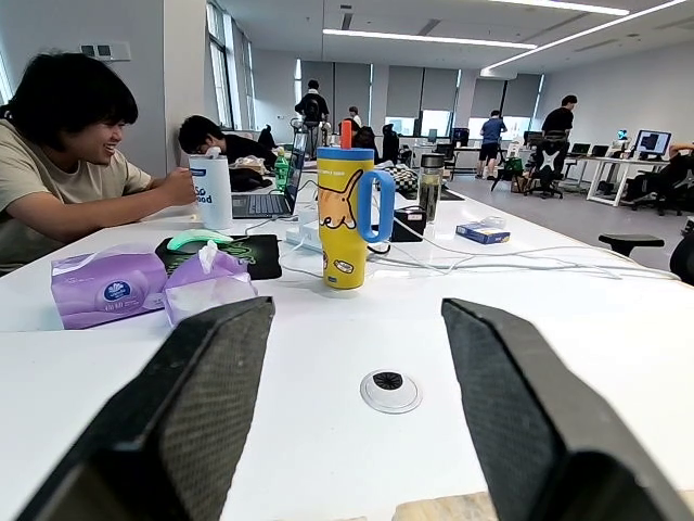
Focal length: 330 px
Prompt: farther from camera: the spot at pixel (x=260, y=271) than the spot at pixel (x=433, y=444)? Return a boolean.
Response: true

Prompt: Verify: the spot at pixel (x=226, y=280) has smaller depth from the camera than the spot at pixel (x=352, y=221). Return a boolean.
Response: true

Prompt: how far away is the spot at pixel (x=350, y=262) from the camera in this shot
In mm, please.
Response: 512 millimetres

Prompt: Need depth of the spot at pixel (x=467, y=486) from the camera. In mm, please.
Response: 230 millimetres

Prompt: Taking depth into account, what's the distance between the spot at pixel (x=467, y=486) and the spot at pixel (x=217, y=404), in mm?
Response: 229 millimetres

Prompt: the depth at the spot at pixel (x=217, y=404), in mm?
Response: 66 millimetres

